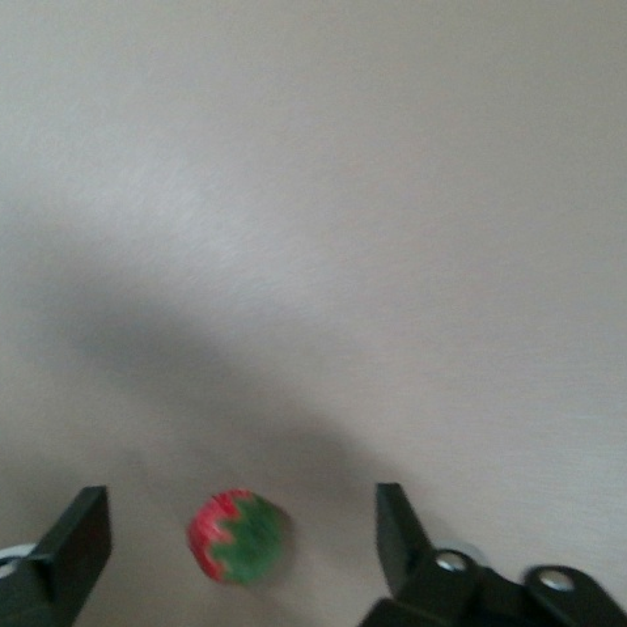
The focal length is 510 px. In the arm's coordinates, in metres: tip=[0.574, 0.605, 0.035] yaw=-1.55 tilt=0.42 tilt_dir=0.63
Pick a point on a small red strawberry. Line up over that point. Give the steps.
Small red strawberry: at (234, 533)
Spot straight below the gripper: (262, 492)
Error right in the image ≈ -0.006 m
Error up in the image ≈ -0.012 m
Image right, in the arm's axes = (cos(yaw), sin(yaw)) = (cos(-1.55), sin(-1.55)) = (0.021, -1.000)
Image up, in the arm's axes = (-sin(yaw), cos(yaw)) = (1.000, 0.021)
Move = error right · image right + error up · image up = -0.006 · (0.021, -1.000) + (-0.012) · (1.000, 0.021) = (-0.012, 0.006) m
Goal = tip + move = (0.574, 0.605) + (-0.012, 0.006) = (0.562, 0.611) m
Distance to move = √((-0.012)² + 0.006²) = 0.013 m
Lined up to begin with (within 0.02 m)? 0.013 < 0.02, so yes
